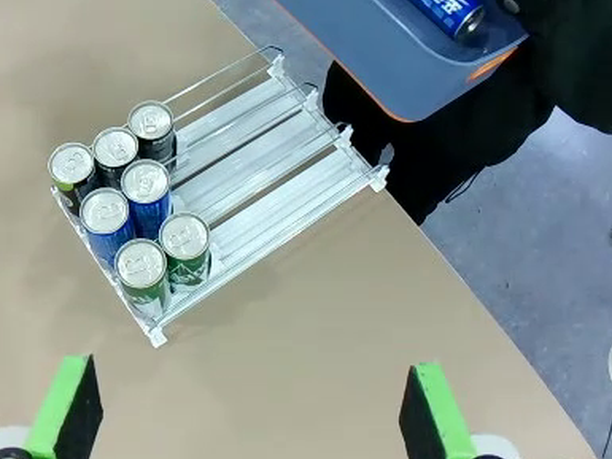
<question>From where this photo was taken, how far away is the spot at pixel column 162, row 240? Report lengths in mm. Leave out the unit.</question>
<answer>560</answer>
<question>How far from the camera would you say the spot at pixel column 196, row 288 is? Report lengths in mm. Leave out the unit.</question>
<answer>683</answer>
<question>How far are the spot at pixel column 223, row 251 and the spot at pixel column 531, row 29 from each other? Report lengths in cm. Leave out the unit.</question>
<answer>45</answer>
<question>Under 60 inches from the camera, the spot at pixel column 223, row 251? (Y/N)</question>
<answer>Y</answer>
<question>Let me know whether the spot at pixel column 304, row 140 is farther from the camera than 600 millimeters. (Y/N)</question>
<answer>Y</answer>
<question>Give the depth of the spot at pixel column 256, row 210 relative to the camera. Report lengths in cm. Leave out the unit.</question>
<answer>74</answer>
